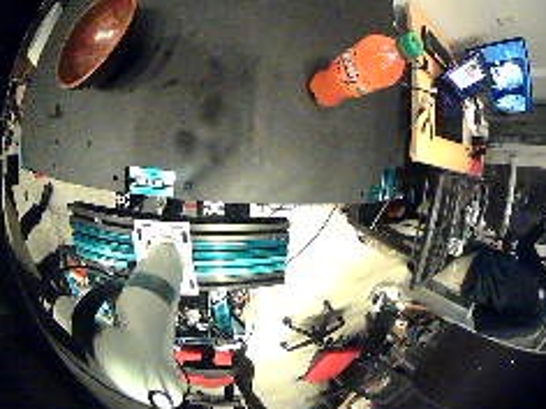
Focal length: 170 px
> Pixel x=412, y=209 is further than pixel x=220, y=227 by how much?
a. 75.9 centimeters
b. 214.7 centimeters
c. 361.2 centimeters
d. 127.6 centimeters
a
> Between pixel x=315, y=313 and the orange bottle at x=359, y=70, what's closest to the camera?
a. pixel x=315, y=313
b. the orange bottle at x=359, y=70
b
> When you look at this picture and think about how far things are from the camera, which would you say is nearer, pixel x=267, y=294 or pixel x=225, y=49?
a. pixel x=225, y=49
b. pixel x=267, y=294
a
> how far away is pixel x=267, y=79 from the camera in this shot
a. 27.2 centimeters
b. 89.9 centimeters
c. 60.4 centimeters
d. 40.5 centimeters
a
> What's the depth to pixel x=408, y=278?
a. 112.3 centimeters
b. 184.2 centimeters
b
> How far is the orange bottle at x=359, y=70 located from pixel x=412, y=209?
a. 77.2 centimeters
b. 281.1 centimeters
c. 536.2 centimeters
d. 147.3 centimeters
d
